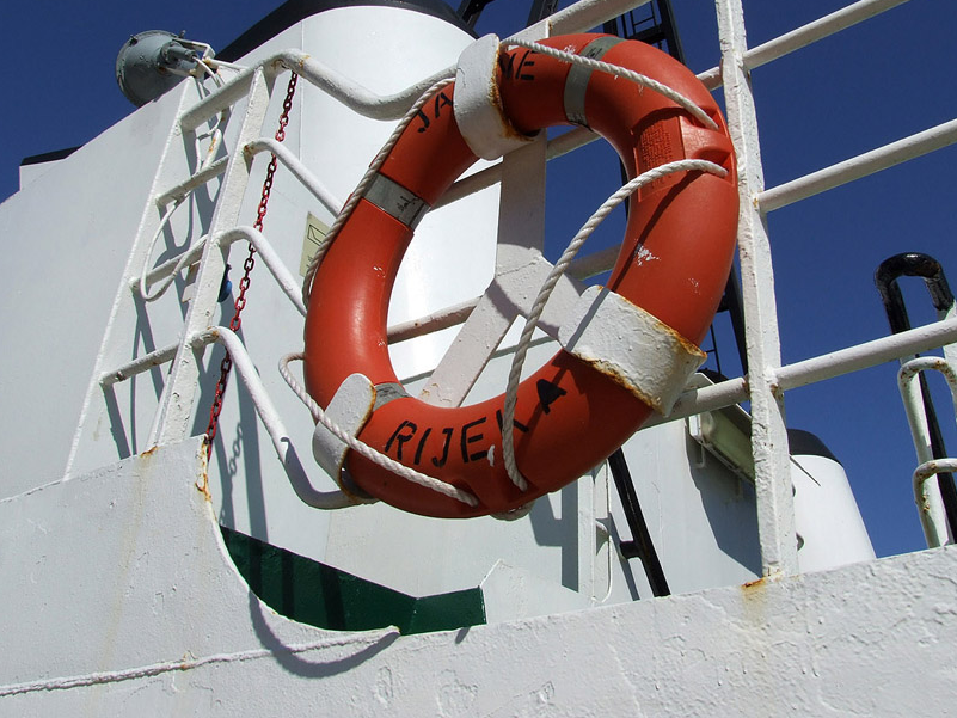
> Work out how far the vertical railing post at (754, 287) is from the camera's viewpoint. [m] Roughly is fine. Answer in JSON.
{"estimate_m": 2.1}
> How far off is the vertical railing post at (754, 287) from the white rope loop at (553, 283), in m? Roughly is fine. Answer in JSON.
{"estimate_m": 0.3}
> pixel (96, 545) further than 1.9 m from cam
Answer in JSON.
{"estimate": true}
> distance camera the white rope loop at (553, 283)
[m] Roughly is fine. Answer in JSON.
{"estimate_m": 2.1}
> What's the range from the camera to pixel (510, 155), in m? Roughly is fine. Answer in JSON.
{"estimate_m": 2.6}
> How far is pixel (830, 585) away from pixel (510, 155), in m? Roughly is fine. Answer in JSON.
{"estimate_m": 1.1}
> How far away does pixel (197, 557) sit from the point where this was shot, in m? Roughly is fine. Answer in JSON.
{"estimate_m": 2.5}
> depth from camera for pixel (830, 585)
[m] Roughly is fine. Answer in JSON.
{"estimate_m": 1.8}
